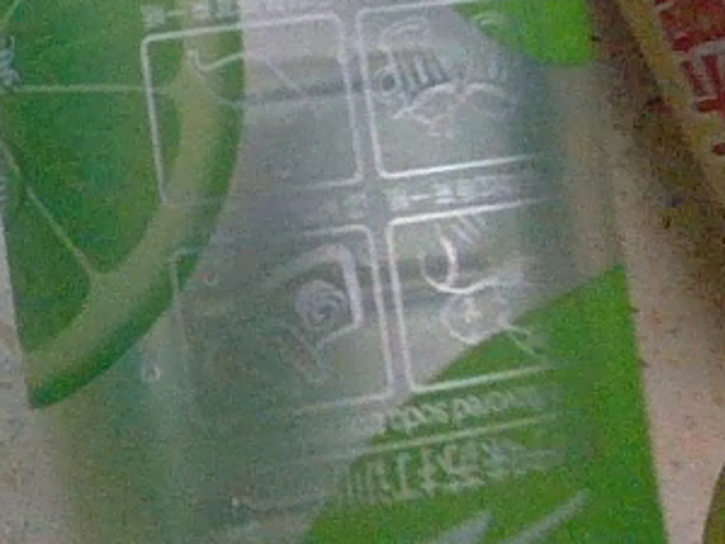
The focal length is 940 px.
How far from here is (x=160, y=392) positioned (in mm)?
74

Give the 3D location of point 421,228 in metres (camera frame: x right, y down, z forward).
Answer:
(0.004, -0.004, 0.075)

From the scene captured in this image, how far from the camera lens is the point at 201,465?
7.5cm

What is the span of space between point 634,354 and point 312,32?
0.129 ft

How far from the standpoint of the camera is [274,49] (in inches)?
2.79

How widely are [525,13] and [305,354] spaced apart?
33 mm

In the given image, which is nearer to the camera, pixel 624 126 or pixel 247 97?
pixel 247 97

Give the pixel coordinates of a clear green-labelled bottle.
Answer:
(305, 305)

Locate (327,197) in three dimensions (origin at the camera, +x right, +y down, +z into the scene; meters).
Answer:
(-0.003, -0.006, 0.073)

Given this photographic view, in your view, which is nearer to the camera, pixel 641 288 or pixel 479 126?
pixel 479 126

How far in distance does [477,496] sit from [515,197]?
0.077 feet

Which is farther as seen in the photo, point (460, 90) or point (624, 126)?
point (624, 126)

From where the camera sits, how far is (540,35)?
7.7 centimetres

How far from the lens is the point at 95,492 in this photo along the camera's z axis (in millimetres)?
77

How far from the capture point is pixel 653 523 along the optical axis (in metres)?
0.083

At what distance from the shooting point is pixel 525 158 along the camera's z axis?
0.254 feet

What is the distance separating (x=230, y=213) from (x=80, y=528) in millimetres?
30

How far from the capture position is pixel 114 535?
78 millimetres
